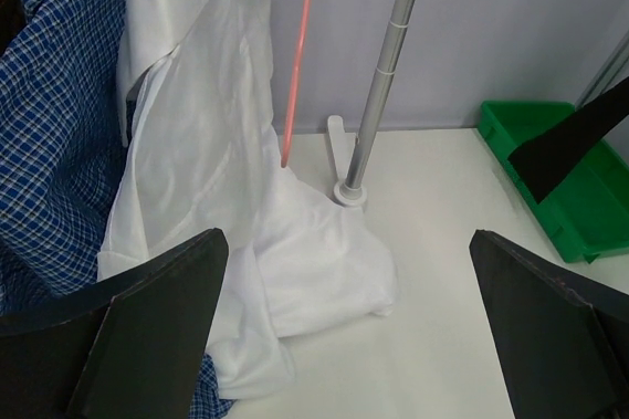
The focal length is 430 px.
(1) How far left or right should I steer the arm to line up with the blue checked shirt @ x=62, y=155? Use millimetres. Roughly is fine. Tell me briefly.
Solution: Just about 165 millimeters to the left.
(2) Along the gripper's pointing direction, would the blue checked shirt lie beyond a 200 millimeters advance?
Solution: No
